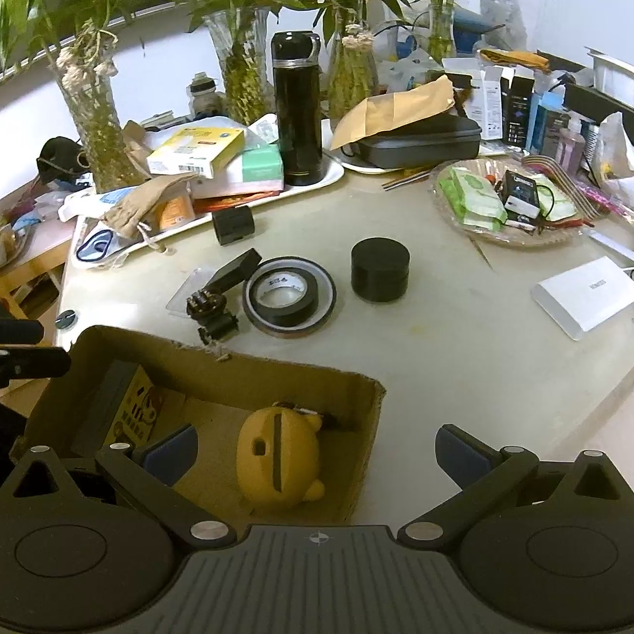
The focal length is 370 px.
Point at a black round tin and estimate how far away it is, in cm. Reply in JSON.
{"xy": [379, 275], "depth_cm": 33.1}
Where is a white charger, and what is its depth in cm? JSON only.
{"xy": [585, 295], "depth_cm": 31.9}
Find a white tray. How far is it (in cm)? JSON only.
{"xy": [327, 178], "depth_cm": 52.5}
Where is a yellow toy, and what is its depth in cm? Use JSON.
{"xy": [273, 459], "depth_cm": 21.5}
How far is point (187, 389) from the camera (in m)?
0.283
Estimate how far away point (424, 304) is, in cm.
35.5
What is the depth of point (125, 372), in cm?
24.4
